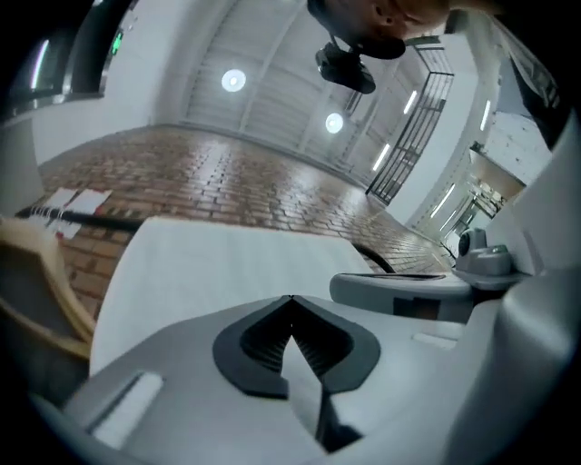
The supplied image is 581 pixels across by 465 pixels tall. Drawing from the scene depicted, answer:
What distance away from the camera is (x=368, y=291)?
79 millimetres

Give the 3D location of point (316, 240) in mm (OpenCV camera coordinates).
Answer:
(54, 19, 286)

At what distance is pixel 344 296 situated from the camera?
0.10 m

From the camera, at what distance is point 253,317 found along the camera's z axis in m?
0.08

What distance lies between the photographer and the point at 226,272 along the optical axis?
0.518 feet

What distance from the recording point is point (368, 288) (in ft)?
0.26

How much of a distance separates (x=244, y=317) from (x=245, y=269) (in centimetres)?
10.2

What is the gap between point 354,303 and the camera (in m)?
0.09

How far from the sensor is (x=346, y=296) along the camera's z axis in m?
0.09

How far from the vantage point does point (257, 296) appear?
5.93 inches

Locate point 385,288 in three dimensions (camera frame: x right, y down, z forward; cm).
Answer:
(5.6, 3.4, 6.9)

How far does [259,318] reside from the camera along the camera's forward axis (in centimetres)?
7.6

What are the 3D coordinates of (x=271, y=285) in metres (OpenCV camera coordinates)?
(-0.024, 0.071, 0.170)

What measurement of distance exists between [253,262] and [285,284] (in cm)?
5.4
